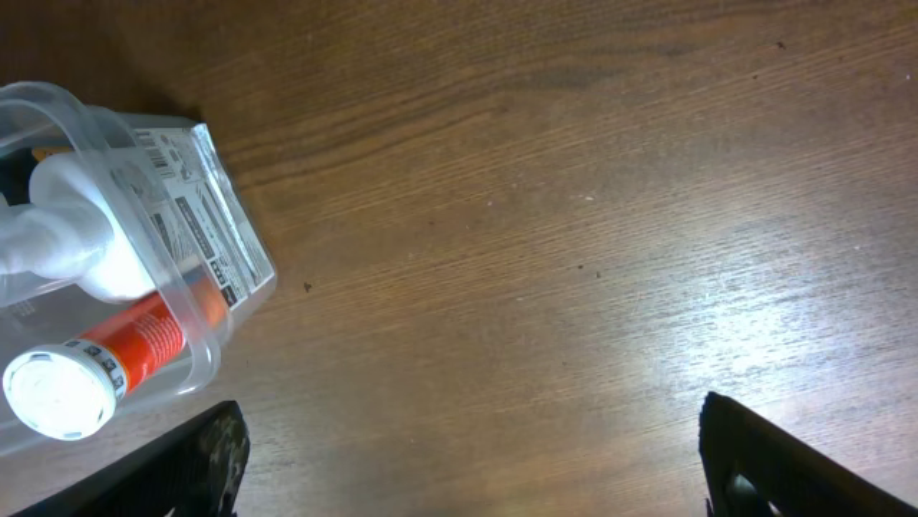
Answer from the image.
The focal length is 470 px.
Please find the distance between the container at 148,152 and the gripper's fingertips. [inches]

7.5 inches

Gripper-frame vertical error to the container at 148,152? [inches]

up by 1.1 inches

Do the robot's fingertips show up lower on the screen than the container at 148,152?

yes

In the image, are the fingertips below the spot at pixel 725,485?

no

